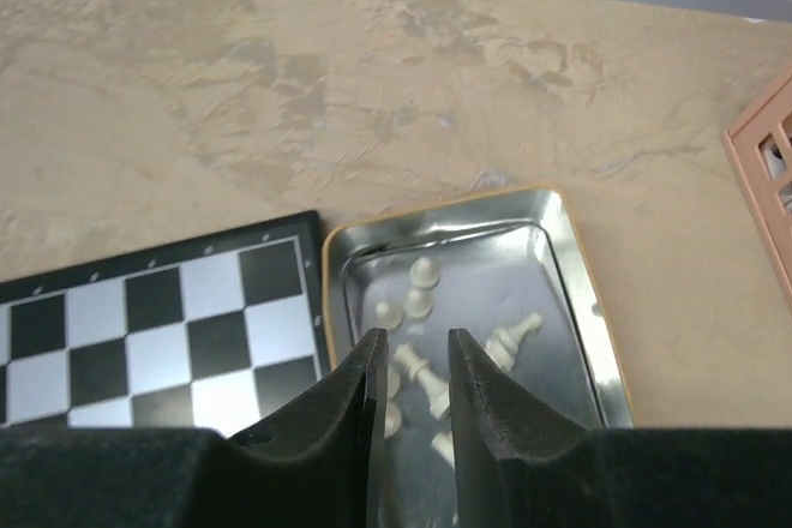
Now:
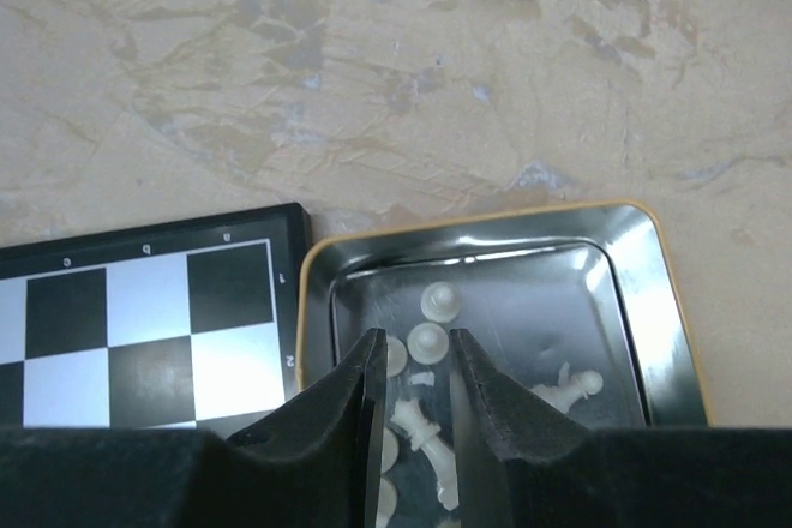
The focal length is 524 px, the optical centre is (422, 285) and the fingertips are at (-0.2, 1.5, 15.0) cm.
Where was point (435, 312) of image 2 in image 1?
[420, 280]
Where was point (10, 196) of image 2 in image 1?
[101, 223]
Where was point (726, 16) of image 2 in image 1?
[623, 51]
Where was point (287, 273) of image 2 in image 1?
[311, 257]
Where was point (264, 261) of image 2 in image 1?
[294, 252]
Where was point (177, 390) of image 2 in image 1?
[237, 348]
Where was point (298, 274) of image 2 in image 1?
[320, 253]
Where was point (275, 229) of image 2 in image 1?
[300, 229]
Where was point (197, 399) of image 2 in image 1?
[252, 353]
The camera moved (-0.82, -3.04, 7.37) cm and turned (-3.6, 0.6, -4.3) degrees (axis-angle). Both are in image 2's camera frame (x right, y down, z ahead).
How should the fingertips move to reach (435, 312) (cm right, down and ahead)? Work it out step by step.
In image 1: (420, 280)
Lens distortion: small
With the camera's turn undone = (420, 280) rotated by (3.6, -0.6, 4.3) degrees = (416, 247)
Shift in y = 247 - 312 = -65 px
Pixels from centre = 247 - 285 = -38 px
Depth = (focal length * move down - pixels from centre * move ahead) / shift = (524 * (-3.04) - (-38) * 7.37) / (-65) = (-1592.96 - (-280.06)) / (-65) = -1312.9 / (-65) = 20.2 cm
Right of the camera = (x - centre x) * depth / focal length = (435 - 422) * 20.2 / 524 = 0.5 cm
Down from the camera = (y - centre y) * depth / focal length = (312 - 285) * 20.2 / 524 = 1.0 cm
From the fingertips = (right, down, depth) - fingertips = (0.5, 1.0, 20.2) - (-0.2, 1.5, 15.0) = (0.7, -0.5, 5.2) cm
Between the fingers? no
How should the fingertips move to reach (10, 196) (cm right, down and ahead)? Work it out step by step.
In image 1: (101, 223)
Lens distortion: small
With the camera's turn undone = (101, 223) rotated by (3.6, -0.6, 4.3) degrees = (97, 164)
Shift in x = 97 - 10 = 87 px
Pixels from centre = 97 - 422 = -325 px
Depth = (focal length * move right - pixels from centre * move ahead) / shift = (524 * (-0.82) - (-325) * 7.37) / 87 = (-429.68 - (-2395.25)) / 87 = 1965.57 / 87 = 22.6 cm
Right of the camera: about -18.1 cm
Down from the camera: about -3.9 cm
From the fingertips = (right, down, depth) - fingertips = (-18.1, -3.9, 22.6) - (-0.2, 1.5, 15.0) = (-17.9, -5.4, 7.6) cm
Between the fingers? no
